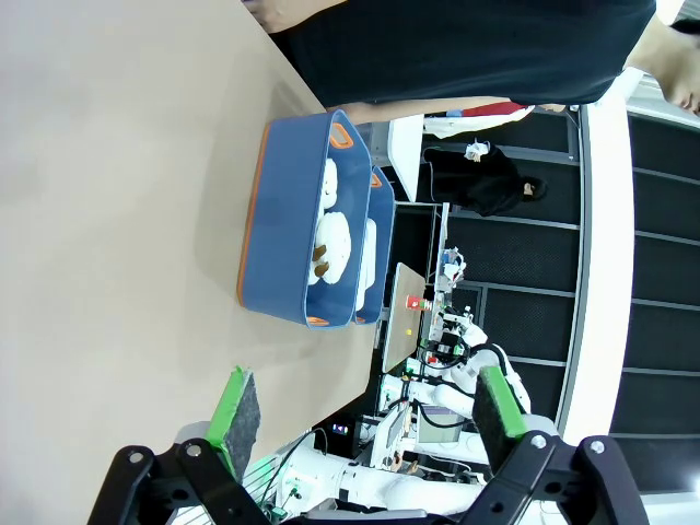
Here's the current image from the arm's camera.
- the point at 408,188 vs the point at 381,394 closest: point at 408,188
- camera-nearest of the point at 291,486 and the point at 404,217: point at 291,486
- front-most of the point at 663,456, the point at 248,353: point at 248,353
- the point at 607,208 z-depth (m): 3.53
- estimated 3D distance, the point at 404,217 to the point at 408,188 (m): 2.77
